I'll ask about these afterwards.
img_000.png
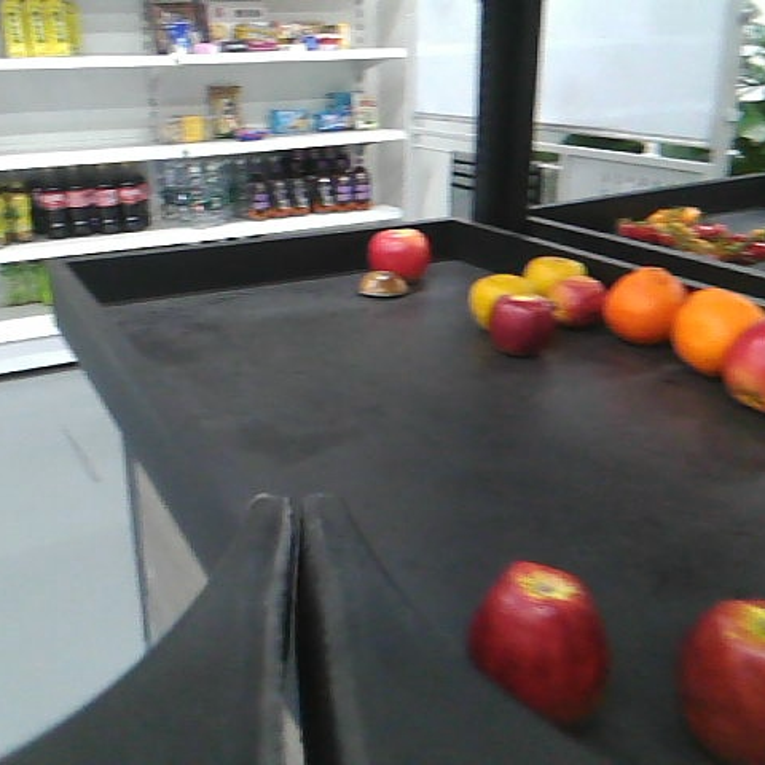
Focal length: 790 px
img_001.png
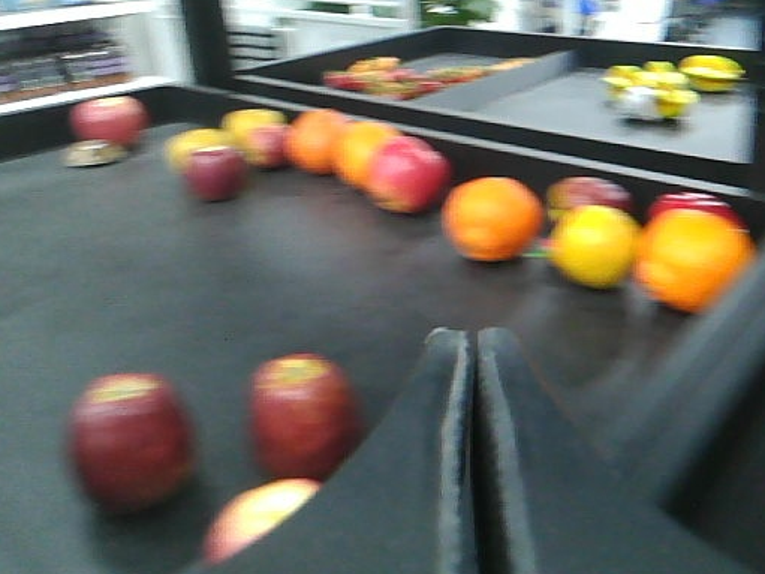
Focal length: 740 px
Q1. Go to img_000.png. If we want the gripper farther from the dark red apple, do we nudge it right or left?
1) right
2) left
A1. 2

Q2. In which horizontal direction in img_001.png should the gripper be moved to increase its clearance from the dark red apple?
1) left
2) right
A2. 2

